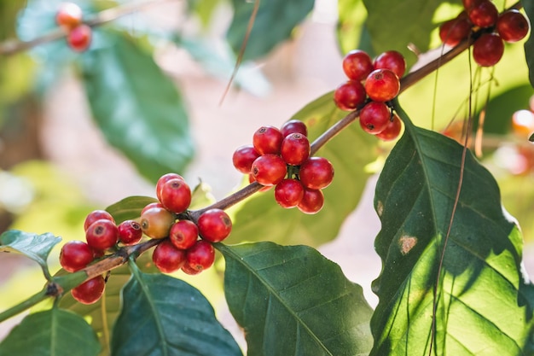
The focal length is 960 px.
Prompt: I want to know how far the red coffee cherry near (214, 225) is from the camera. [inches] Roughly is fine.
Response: Maybe 15 in.

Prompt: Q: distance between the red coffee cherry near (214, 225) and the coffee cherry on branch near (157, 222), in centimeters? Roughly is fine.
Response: roughly 2 cm

